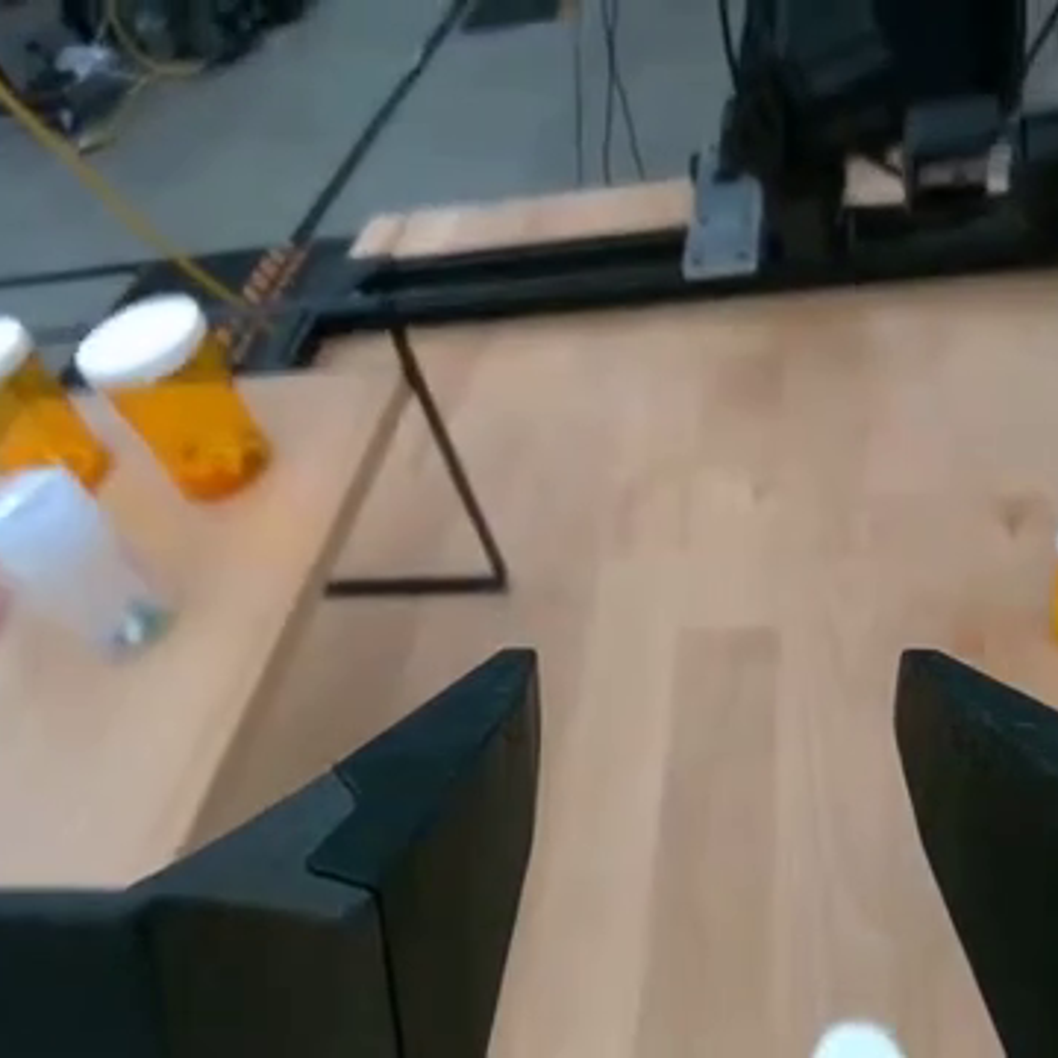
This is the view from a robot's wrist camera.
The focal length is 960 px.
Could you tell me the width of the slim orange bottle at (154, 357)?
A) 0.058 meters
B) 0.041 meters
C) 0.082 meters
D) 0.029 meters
B

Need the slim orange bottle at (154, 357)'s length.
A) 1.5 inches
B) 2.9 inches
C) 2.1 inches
B

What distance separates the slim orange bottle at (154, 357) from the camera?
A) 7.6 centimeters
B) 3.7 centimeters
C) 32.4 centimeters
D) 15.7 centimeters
C

